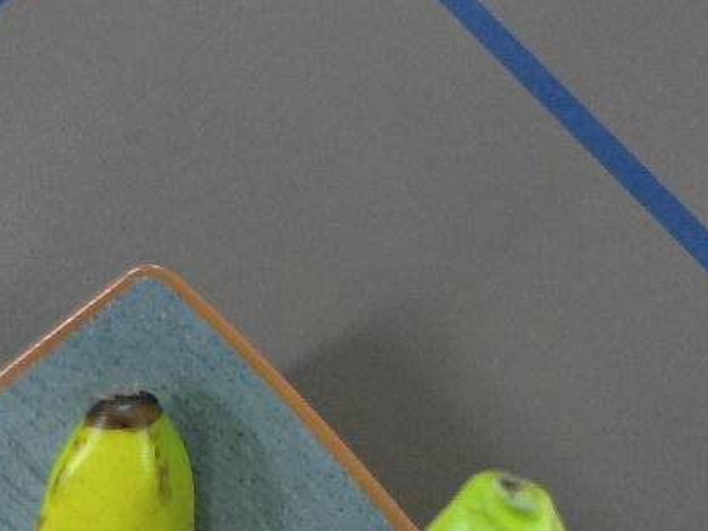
the spot at pixel (9,199) camera depth: 27.9 cm
the spot at pixel (314,167) camera depth: 27.2 cm
the spot at pixel (97,351) camera depth: 20.6 cm
the spot at pixel (453,346) camera depth: 25.9 cm
the spot at pixel (424,296) camera depth: 26.2 cm
the spot at pixel (201,247) camera depth: 27.1 cm
camera-to-spot at pixel (424,388) distance: 25.8 cm
